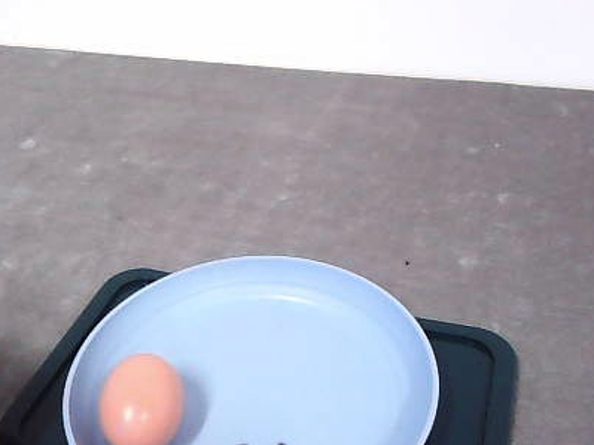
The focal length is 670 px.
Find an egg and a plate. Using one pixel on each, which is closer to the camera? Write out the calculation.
Egg: pixel (143, 390), depth ≈ 33.7 cm
Plate: pixel (292, 350), depth ≈ 39.8 cm
Comparison: 33.7 < 39.8
Closer: egg
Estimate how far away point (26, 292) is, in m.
0.470
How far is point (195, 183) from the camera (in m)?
0.558
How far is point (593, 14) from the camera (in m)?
0.590
